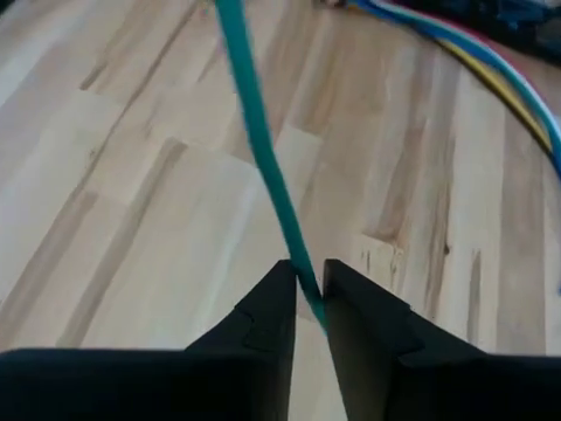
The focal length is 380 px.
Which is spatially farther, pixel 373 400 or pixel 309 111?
pixel 309 111

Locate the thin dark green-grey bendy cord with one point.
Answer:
(262, 152)

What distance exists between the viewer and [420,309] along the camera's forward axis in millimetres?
302

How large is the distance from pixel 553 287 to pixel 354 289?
1.118 feet

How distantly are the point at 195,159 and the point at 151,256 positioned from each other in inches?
3.52

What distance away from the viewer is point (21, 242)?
0.259m

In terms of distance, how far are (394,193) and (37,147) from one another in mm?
299

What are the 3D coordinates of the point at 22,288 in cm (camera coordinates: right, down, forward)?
(-17.5, 5.3, 24.8)

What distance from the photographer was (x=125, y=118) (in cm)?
31.6

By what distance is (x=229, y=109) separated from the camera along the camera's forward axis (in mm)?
342

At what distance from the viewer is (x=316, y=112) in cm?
36.1

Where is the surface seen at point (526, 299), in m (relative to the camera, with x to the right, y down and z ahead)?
(0.209, 0.076, 0.326)

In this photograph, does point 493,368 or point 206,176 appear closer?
point 493,368

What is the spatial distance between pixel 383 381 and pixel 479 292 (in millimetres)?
301

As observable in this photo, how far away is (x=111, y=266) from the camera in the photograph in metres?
0.266

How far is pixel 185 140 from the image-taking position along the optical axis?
319 mm

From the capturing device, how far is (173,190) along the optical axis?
29.9 cm

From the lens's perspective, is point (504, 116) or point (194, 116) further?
point (504, 116)
